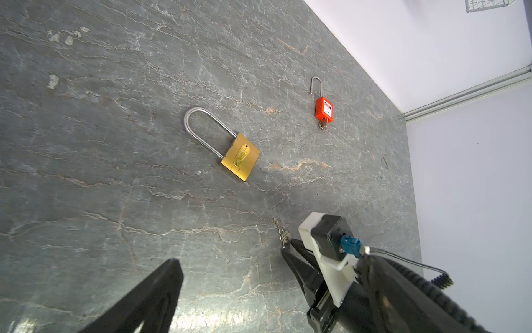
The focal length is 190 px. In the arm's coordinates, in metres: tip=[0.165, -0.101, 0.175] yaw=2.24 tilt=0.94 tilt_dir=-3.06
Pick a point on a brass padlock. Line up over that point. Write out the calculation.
Brass padlock: pixel (241, 157)
Going straight down, the gripper lands at: (181, 243)
Gap right in the picture ≈ 0.065 m
Gap up in the picture ≈ 0.105 m
Picture right, in the arm's axes = (cos(yaw), sin(yaw)) = (cos(2.24), sin(2.24)) = (-0.620, 0.784)
Picture up, in the arm's axes = (-sin(yaw), cos(yaw)) = (-0.784, -0.620)
Move = gap right * picture right + gap up * picture up = 0.065 * (-0.620, 0.784) + 0.105 * (-0.784, -0.620) = (-0.123, -0.014) m
Goal = tip + move = (0.165, -0.101) + (-0.123, -0.014) = (0.042, -0.115) m
Distance to move = sqrt((-0.123)^2 + (-0.014)^2) = 0.124 m
Lined up before moving (within 0.02 m)? 0.124 >= 0.02, so no
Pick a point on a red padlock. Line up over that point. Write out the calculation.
Red padlock: pixel (324, 105)
Going straight down, the gripper lands at: (181, 243)
Gap right in the picture ≈ 0.264 m
Gap up in the picture ≈ 0.254 m
Picture right, in the arm's axes = (cos(yaw), sin(yaw)) = (cos(2.24), sin(2.24)) = (-0.620, 0.784)
Picture up, in the arm's axes = (-sin(yaw), cos(yaw)) = (-0.784, -0.620)
Move = gap right * picture right + gap up * picture up = 0.264 * (-0.620, 0.784) + 0.254 * (-0.784, -0.620) = (-0.363, 0.049) m
Goal = tip + move = (0.165, -0.101) + (-0.363, 0.049) = (-0.198, -0.052) m
Distance to move = sqrt((-0.363)^2 + 0.049^2) = 0.366 m
Lined up before moving (within 0.02 m)? 0.366 >= 0.02, so no
